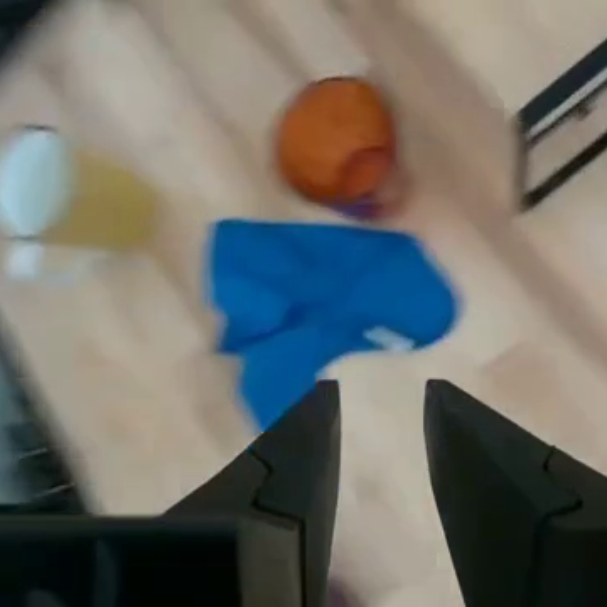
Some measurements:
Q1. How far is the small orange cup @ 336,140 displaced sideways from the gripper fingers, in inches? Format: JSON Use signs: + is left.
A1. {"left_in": 0.5}

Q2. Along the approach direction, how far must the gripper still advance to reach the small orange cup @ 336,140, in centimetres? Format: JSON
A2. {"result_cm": 28.0}

